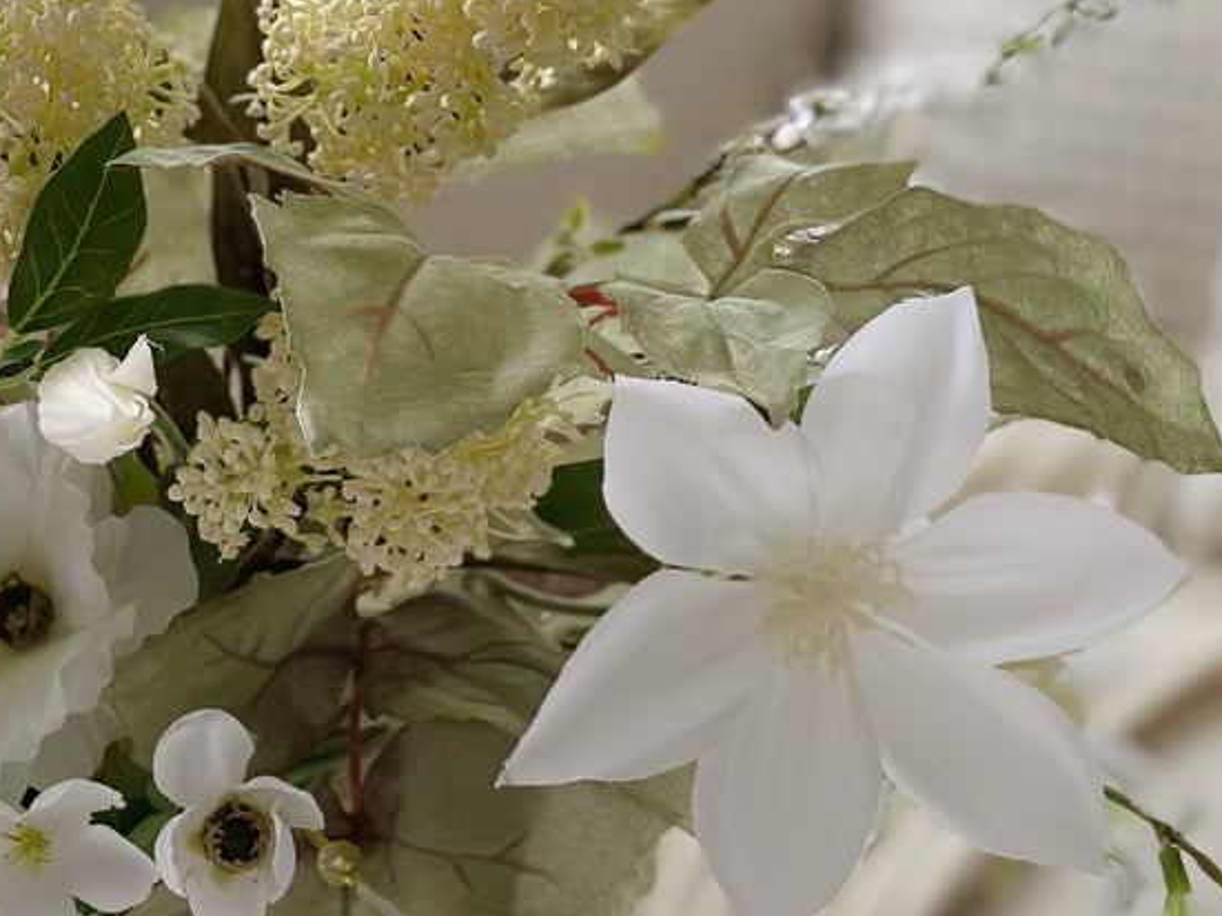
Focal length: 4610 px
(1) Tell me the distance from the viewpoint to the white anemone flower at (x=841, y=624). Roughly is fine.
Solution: About 88 cm.
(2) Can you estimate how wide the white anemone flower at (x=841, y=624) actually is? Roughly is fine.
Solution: About 12 cm.
